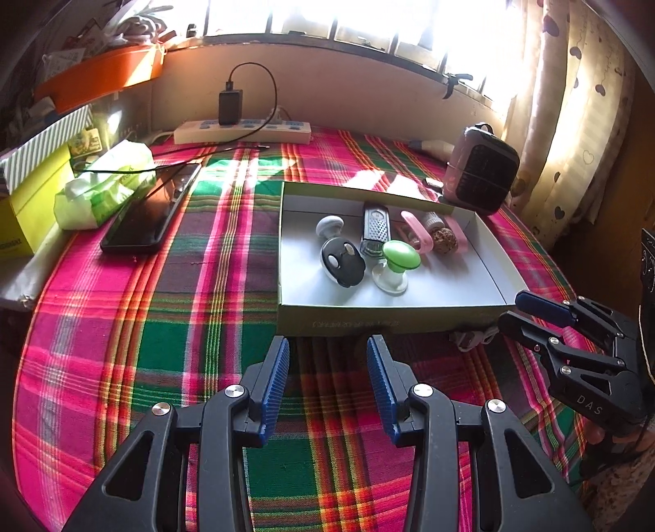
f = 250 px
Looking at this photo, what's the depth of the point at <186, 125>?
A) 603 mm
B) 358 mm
B
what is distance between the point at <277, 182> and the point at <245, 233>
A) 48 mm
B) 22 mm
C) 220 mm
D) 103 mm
D
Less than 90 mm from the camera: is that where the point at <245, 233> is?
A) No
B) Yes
A
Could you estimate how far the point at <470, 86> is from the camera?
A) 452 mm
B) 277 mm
A
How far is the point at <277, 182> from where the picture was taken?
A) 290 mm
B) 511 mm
A
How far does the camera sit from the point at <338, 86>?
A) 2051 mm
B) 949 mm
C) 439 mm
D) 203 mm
C
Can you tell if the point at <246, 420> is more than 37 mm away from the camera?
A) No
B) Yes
B
